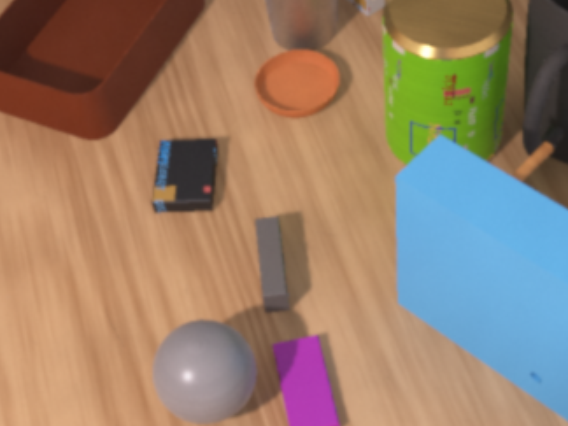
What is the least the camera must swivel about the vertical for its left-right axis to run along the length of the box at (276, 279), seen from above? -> about 85°
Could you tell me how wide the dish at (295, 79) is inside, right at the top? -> about 5.6 cm
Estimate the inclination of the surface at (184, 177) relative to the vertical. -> about 90°
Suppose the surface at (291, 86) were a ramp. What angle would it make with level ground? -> about 0°
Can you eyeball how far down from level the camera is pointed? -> about 52°
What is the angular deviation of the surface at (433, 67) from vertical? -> about 1°
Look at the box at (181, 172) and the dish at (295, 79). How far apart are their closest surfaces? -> about 4.2 cm
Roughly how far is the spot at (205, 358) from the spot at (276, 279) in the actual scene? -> about 8.7 cm
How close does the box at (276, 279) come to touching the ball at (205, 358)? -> about 3.4 cm
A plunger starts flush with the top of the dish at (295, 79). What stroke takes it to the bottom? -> about 0.9 cm
